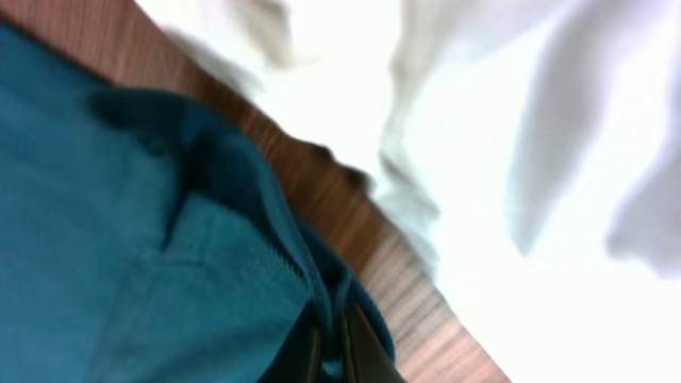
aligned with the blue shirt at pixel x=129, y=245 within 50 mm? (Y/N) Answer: N.
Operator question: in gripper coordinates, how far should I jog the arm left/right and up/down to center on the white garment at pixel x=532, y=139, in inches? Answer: Move the gripper 2 in to the right and 2 in up.
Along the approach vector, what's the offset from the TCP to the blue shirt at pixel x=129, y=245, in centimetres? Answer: 4 cm more.
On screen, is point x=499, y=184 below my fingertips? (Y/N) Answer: N.
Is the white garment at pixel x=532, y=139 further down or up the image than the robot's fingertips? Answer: In the image, the white garment at pixel x=532, y=139 appears further up.
